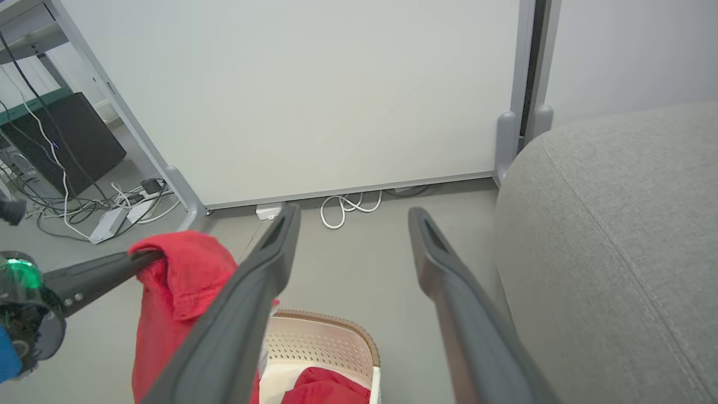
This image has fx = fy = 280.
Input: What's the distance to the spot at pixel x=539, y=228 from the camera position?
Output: I'd say 302 mm.
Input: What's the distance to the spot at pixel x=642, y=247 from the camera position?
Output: I'd say 201 mm.
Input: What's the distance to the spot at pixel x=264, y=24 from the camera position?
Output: I'd say 567 mm.
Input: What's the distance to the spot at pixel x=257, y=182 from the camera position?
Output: I'd say 845 mm.
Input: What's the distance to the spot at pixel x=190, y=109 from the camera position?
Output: I'd say 707 mm.
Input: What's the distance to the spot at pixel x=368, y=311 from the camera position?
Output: I'd say 589 mm.
